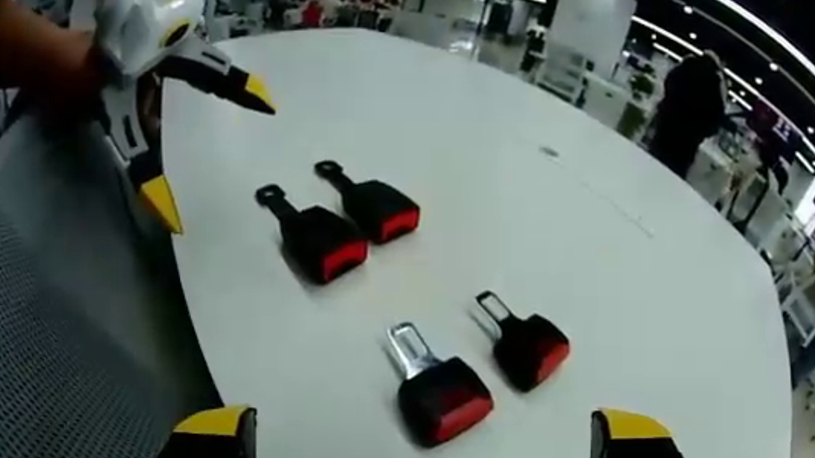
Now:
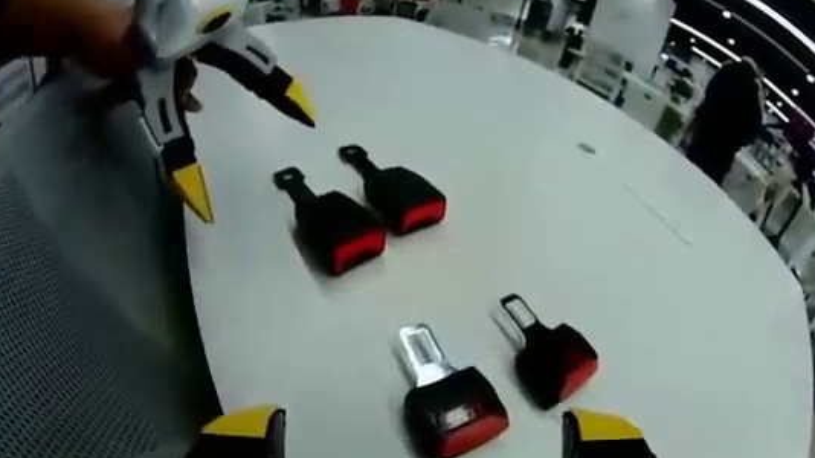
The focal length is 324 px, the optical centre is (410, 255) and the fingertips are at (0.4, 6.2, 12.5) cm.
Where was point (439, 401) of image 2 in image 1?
[431, 391]
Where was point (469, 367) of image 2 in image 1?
[453, 358]
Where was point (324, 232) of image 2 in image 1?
[308, 244]
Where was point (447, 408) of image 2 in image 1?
[439, 396]
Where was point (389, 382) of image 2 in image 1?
[381, 377]
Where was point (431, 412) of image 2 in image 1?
[424, 401]
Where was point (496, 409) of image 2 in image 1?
[482, 395]
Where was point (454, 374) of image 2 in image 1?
[440, 366]
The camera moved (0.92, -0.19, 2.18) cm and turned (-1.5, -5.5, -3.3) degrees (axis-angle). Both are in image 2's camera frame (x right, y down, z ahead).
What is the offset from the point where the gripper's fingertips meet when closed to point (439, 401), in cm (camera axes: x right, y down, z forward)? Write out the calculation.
Same point in image 1: (431, 391)
Lens distortion: too large to triangulate
Estimated depth ≈ 17.2 cm
Right of the camera ≈ 1.7 cm
Down from the camera ≈ 8.4 cm
From the fingertips = (right, down, depth) - fingertips = (1.7, 8.4, 17.2) - (0.4, 6.2, 12.5) = (1.3, 2.2, 4.7) cm
Is that point where the fingertips would close? no
